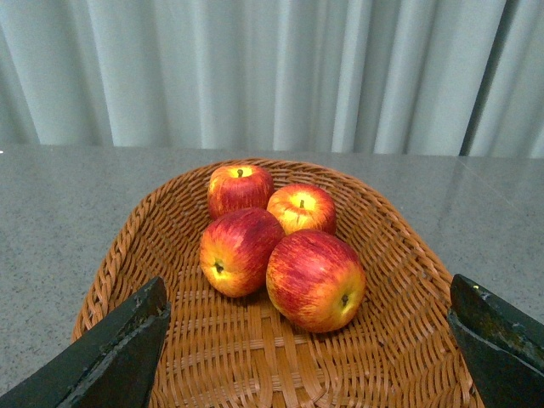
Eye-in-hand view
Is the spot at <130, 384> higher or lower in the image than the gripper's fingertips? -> lower
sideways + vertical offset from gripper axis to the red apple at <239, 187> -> left: 3.9 cm and down: 7.4 cm
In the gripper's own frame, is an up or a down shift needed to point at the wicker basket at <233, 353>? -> down
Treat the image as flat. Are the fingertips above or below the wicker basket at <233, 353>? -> above
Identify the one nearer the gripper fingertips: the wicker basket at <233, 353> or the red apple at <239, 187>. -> the wicker basket
